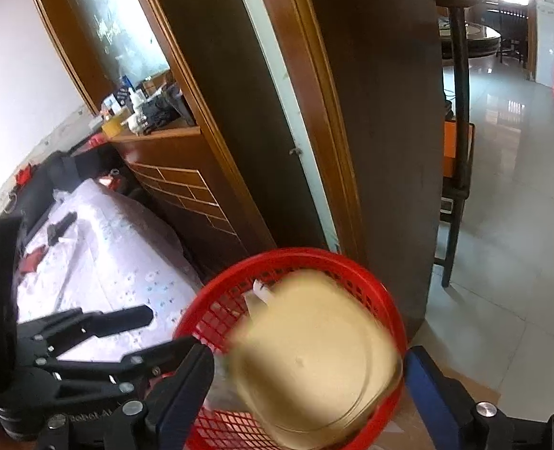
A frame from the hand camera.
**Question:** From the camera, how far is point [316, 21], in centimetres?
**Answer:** 19.1 cm

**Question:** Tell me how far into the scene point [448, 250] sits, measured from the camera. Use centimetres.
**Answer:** 86.3 cm

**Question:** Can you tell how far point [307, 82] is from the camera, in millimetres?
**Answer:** 239 mm

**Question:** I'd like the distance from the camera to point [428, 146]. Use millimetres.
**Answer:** 420 mm

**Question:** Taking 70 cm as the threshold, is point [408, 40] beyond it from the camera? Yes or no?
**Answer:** No

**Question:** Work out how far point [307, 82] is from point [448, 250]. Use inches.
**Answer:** 33.7 in

